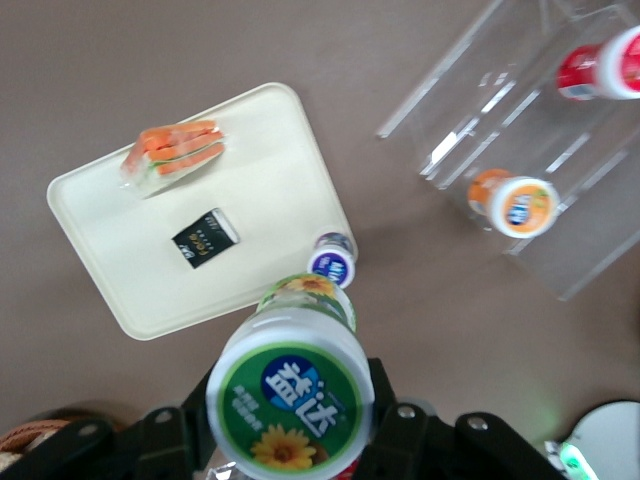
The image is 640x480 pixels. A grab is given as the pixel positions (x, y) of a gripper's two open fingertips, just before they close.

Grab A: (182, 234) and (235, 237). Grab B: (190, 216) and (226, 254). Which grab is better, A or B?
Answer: B

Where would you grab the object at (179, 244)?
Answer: [[191, 214], [224, 257]]

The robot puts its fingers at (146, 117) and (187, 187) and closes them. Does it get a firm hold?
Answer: Yes

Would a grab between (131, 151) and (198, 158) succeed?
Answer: No

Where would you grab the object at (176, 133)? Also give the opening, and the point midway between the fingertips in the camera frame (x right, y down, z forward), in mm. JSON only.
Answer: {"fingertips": [[131, 127], [169, 194]], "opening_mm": 83, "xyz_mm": [-196, -90, 435]}

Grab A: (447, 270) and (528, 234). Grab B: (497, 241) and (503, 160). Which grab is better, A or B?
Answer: B

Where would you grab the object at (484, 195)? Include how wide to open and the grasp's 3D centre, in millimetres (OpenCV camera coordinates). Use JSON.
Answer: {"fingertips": [[490, 236], [532, 165]], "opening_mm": 75, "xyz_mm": [178, -37, 366]}

